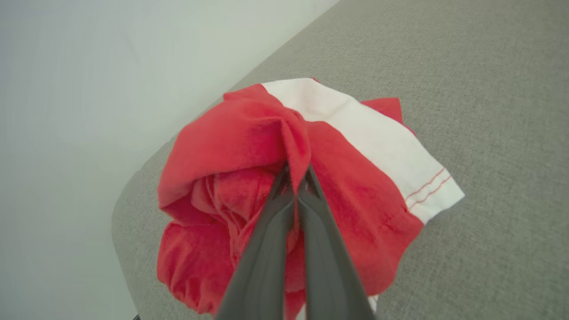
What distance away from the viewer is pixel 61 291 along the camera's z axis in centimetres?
38.6

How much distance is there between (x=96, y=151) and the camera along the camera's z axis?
329mm

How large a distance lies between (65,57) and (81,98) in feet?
0.173

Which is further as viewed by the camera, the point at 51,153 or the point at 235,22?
the point at 235,22

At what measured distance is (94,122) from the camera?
310 millimetres

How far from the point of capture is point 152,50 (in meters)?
0.318

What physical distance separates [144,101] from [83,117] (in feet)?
0.269

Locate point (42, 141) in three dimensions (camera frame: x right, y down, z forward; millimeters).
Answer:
(-321, -25, 277)

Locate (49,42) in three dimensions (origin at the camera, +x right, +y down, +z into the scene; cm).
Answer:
(-27.4, -13.7, 23.9)

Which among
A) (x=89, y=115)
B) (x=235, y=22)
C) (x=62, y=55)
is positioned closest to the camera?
(x=62, y=55)

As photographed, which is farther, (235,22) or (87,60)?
(235,22)

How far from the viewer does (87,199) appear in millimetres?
352

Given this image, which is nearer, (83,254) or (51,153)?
(51,153)

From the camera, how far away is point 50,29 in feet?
0.771

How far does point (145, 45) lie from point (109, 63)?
54 mm

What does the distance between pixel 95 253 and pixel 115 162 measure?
0.648 feet

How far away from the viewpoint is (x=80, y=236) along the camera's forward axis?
0.369 meters

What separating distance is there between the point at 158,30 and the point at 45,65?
0.467 feet

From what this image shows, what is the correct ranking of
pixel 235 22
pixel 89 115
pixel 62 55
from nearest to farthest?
pixel 62 55
pixel 89 115
pixel 235 22

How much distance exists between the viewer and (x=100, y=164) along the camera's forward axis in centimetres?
34.2

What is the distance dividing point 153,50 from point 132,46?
0.088 feet

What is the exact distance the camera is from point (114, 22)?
27.2cm

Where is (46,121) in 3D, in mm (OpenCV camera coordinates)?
(-309, -50, 271)
